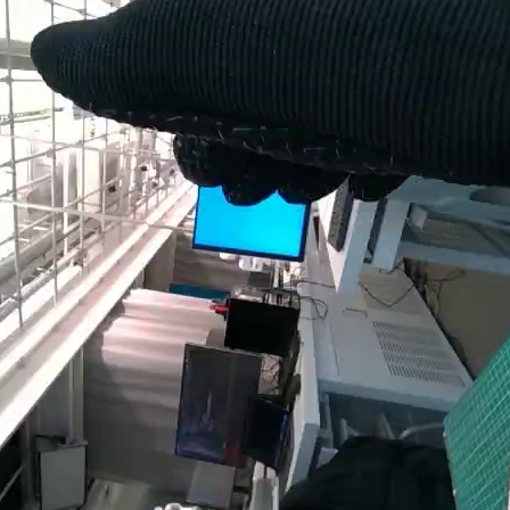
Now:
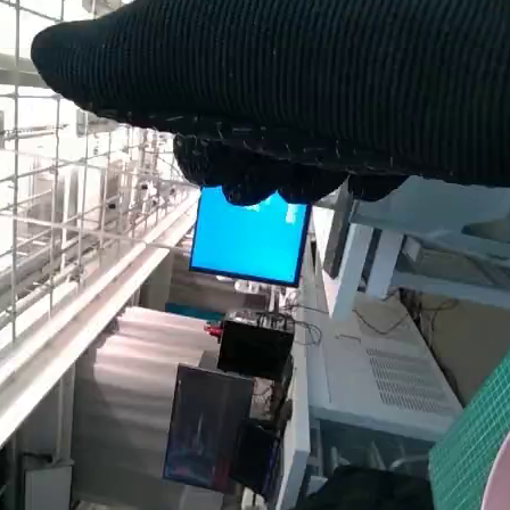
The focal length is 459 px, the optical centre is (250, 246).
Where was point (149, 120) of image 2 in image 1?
on the gripper
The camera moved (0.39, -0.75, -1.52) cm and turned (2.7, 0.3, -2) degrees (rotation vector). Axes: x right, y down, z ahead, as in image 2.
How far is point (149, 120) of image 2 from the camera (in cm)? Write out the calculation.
Same point in image 1: it moves with the camera, so can't triangulate
Depth by eye ≈ 8.0 cm
